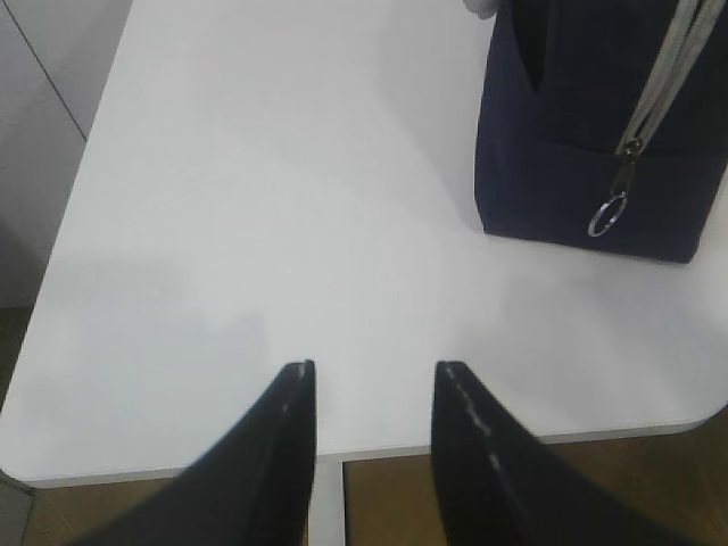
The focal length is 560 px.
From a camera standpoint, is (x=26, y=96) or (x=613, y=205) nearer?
(x=613, y=205)

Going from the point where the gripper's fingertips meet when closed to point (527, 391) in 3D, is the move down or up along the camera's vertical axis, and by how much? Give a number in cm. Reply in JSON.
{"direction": "down", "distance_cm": 5.3}

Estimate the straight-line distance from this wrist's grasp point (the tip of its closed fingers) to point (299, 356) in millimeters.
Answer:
253

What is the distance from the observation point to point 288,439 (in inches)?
3.44

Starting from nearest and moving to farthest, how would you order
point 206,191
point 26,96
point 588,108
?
1. point 588,108
2. point 206,191
3. point 26,96

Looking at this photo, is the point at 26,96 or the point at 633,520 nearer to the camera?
the point at 633,520

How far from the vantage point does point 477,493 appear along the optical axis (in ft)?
0.270

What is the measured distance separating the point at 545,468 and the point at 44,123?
102.9 cm

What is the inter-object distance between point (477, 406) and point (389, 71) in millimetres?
483

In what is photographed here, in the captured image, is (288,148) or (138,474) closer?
(138,474)

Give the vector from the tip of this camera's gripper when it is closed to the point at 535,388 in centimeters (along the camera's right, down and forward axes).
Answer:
(10.3, 5.1, 22.5)

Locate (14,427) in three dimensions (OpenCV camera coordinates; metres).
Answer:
(-0.217, 0.107, 0.351)

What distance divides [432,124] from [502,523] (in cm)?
44.4

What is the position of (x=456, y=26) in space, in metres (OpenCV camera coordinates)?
(0.093, -0.229, 0.566)

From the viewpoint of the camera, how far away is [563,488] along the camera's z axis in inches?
2.87

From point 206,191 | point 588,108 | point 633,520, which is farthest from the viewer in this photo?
point 206,191

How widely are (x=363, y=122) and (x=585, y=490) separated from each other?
0.449m

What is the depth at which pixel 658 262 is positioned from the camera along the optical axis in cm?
39.1

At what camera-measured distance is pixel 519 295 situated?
383 mm

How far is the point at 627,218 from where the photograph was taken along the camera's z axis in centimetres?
37.1

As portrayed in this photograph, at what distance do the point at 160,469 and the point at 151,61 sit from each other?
16.25 inches

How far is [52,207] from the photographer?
1061mm

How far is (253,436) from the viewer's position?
0.086m

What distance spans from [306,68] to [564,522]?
53.1 cm

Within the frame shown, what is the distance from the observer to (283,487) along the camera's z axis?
83mm

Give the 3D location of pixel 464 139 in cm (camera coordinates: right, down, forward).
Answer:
(8.5, -9.7, 47.3)

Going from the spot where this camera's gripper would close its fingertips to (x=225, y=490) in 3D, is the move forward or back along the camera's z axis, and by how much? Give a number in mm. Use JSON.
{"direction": "back", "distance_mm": 49}
